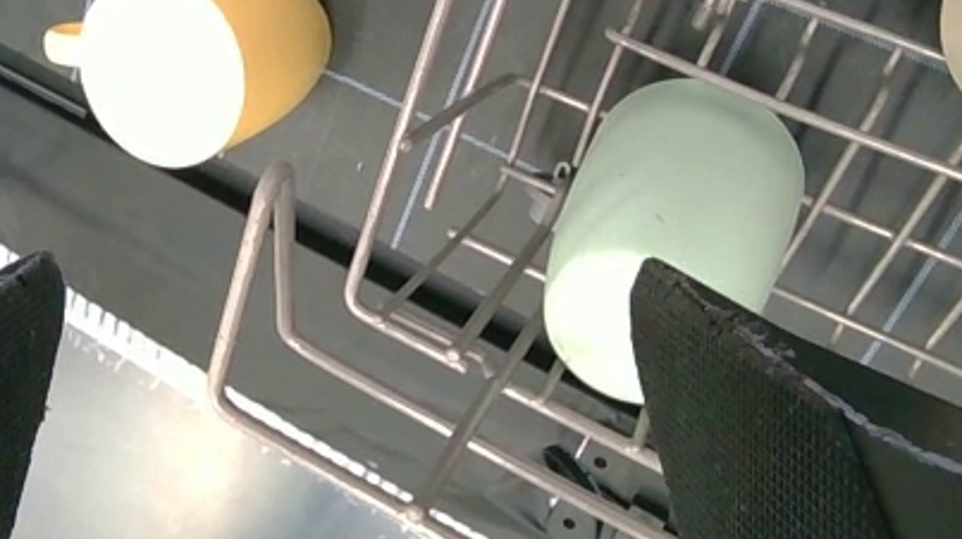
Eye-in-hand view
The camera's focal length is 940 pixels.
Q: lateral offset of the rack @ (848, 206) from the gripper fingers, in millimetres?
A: right 199 millimetres
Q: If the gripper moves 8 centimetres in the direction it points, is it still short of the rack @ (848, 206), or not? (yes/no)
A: yes
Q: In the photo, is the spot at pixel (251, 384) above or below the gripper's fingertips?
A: below
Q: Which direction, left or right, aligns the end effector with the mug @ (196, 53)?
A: left
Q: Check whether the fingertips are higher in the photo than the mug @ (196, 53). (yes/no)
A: no
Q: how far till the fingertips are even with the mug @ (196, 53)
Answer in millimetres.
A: 187 millimetres
